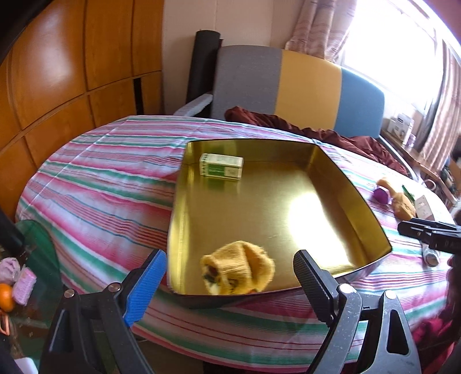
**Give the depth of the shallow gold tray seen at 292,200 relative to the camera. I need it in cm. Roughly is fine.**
28 cm.

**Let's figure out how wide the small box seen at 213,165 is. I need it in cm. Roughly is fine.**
4 cm.

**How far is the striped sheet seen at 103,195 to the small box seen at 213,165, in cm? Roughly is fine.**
21 cm.

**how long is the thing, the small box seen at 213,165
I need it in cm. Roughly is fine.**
7 cm.

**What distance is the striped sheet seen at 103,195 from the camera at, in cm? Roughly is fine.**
27 cm.

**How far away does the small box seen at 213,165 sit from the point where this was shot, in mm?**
296 mm.

